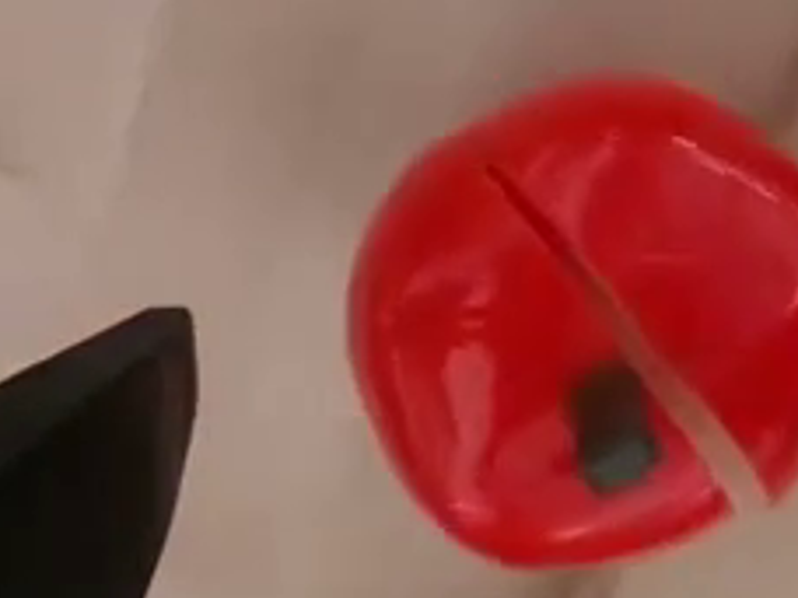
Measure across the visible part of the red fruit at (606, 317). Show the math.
Real size ≈ 5.3 cm
Opposite edges: (515, 103), (698, 530)
Size in pixels = √((698 − 515)² + (530 − 103)²) = 465 px
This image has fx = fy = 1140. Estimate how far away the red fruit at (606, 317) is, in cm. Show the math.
Depth = focal length × real size ÷ size in pixels = 1140 × 5.3 ÷ 465 = 13.0 cm
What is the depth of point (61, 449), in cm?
7.9
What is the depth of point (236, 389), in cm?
18.9
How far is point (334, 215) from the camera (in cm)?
18.0
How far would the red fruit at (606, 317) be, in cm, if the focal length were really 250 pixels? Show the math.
Depth = focal length × real size ÷ size in pixels = 250 × 5.3 ÷ 465 = 2.8 cm
